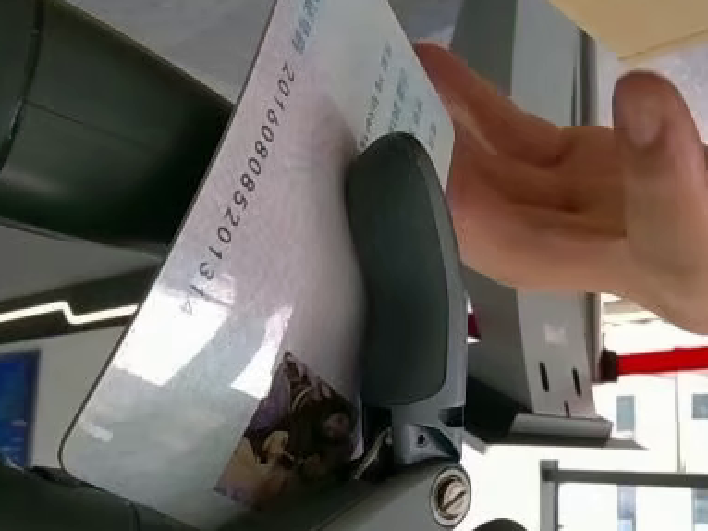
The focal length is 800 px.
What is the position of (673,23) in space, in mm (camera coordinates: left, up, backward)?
(-225, 169, -564)

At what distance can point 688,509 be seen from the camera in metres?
3.607

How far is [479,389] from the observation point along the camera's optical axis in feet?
4.105

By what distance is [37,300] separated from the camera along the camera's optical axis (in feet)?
18.483

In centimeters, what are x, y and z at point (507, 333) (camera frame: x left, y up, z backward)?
(-24.5, -11.0, -125.5)

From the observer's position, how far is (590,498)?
3938 millimetres

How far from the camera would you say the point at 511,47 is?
135.1 centimetres

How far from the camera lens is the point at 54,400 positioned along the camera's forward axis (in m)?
5.162

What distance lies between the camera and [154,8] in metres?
2.037

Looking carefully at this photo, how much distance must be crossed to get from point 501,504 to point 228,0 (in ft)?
8.961

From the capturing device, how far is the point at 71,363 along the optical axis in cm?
512.9

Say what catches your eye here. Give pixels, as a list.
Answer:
- ID card (248,278)
